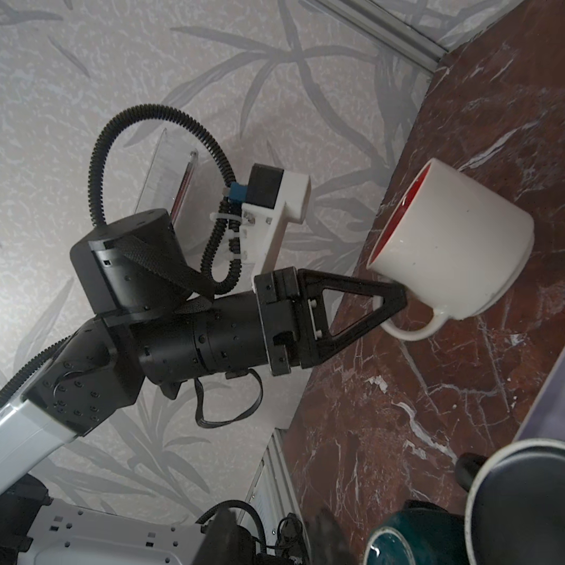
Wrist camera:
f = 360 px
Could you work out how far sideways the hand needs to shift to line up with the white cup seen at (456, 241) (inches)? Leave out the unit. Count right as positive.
4.8
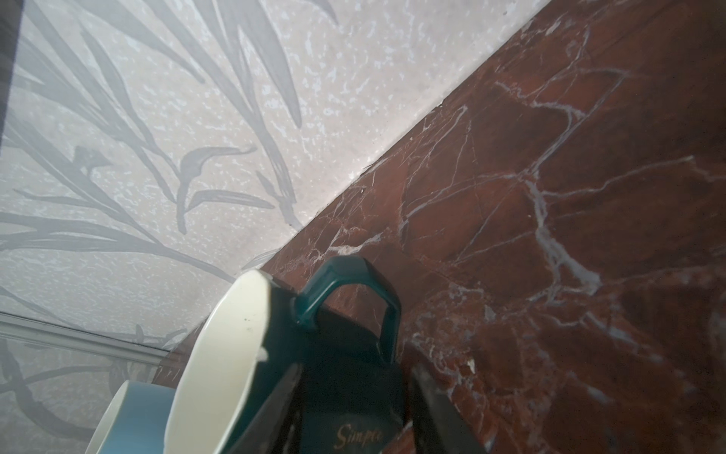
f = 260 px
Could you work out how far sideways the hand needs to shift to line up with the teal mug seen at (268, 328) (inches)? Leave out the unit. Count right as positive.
-1.3
